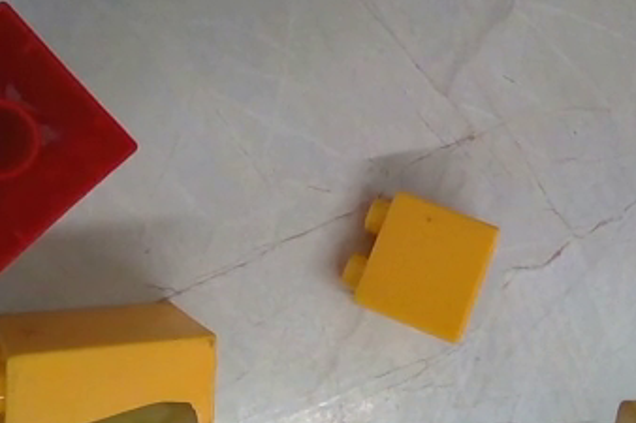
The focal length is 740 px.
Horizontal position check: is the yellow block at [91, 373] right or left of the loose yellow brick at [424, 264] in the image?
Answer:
Left.
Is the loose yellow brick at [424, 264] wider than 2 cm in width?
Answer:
Yes.
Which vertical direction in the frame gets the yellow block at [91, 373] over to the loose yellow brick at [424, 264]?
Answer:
Up.
